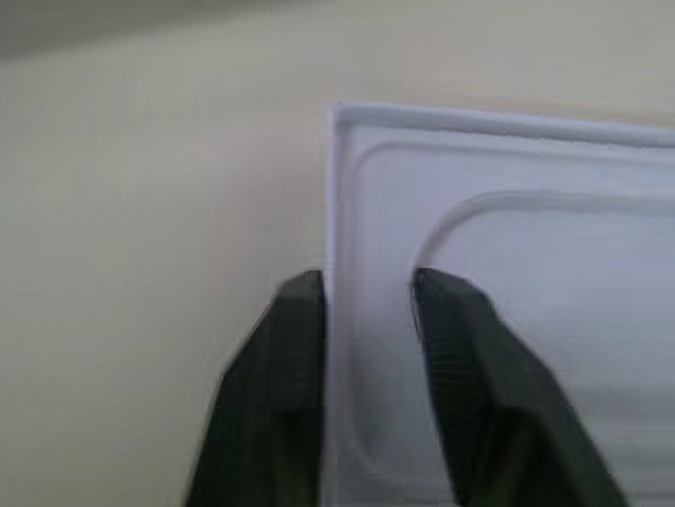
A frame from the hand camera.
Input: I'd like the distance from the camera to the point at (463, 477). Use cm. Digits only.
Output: 6.8
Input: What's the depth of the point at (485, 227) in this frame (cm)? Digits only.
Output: 11.1
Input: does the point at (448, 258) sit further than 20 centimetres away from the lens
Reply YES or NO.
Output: NO
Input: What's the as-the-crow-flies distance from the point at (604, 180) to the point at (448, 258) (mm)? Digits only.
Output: 55
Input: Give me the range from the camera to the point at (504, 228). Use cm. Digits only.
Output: 11.2
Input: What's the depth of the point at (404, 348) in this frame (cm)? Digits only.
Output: 9.6
